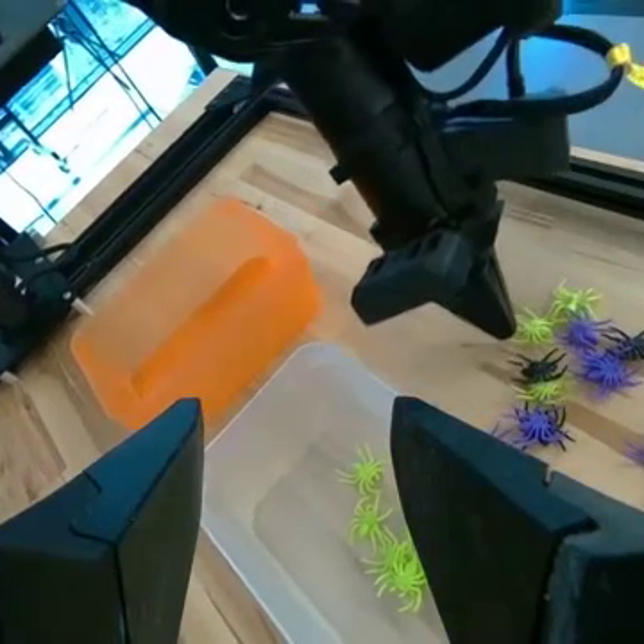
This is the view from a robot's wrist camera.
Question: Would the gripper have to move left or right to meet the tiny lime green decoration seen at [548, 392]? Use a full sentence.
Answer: Compared with the jaws, the tiny lime green decoration seen at [548, 392] is off to the right.

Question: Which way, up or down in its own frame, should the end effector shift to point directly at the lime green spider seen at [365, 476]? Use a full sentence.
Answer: For pointing at the lime green spider seen at [365, 476], the required vertical shift in the tool frame is down.

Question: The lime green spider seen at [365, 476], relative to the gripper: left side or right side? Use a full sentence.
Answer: The lateral correction needed for the lime green spider seen at [365, 476] is to the right.

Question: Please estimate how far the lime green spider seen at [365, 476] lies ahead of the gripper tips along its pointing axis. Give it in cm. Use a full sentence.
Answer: Projected onto the approach axis, the distance from the fingertips to the lime green spider seen at [365, 476] comes to 20.8 cm.

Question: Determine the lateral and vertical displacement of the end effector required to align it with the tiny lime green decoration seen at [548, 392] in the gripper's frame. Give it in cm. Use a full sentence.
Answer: The in-plane displacement from the gripper axis to the tiny lime green decoration seen at [548, 392] amounts to 16.1 cm right and 9.9 cm down.

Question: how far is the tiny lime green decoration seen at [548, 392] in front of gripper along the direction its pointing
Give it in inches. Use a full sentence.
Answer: Measured along the approach axis, the fingertips are short of the tiny lime green decoration seen at [548, 392] by 8.0 in.

